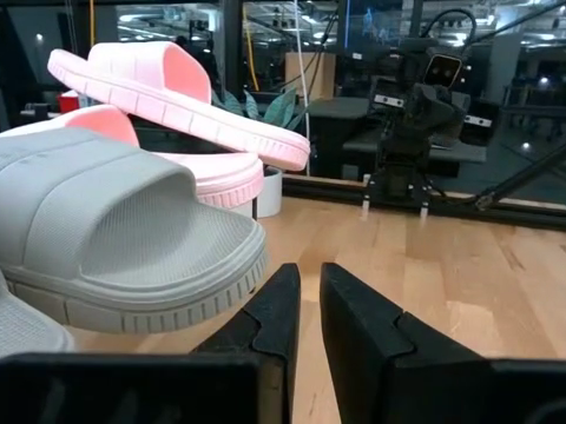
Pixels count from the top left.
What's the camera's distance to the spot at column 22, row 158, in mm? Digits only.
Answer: 161
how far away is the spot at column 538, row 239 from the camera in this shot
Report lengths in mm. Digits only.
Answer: 659
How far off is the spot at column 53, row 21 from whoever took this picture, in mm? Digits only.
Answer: 3193
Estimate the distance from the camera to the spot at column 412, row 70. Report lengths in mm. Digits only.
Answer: 584
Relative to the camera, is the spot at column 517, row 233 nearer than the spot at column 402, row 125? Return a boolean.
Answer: False
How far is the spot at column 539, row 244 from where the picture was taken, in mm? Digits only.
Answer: 637
